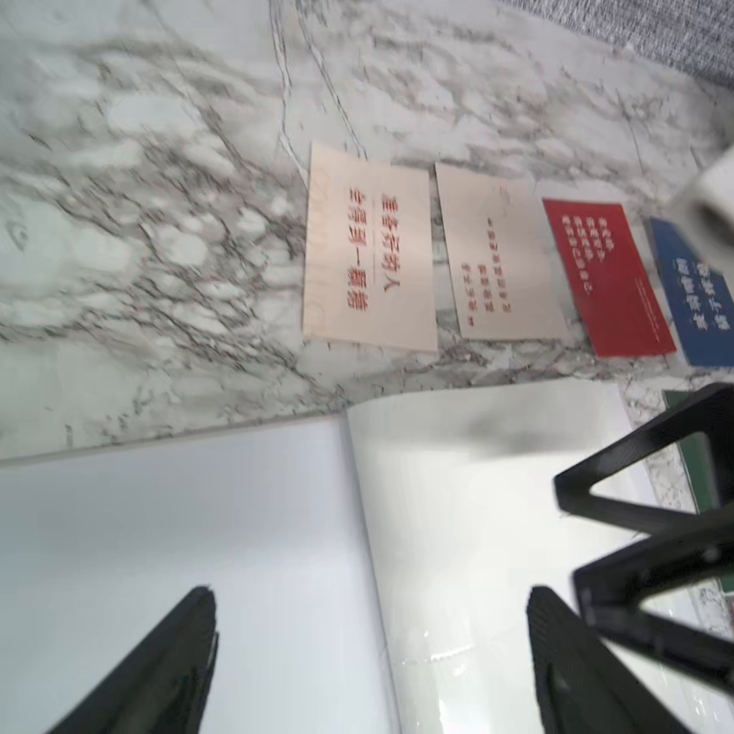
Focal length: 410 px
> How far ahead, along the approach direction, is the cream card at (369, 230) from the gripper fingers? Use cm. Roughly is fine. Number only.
23
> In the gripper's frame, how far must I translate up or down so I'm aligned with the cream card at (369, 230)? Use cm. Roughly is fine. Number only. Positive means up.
4
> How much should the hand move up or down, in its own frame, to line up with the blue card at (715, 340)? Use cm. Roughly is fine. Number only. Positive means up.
-5
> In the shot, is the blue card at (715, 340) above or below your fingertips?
above
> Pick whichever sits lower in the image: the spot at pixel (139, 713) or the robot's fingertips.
the spot at pixel (139, 713)
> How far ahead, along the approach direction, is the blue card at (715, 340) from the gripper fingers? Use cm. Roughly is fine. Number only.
27
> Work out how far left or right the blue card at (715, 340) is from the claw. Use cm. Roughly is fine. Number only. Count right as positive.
31
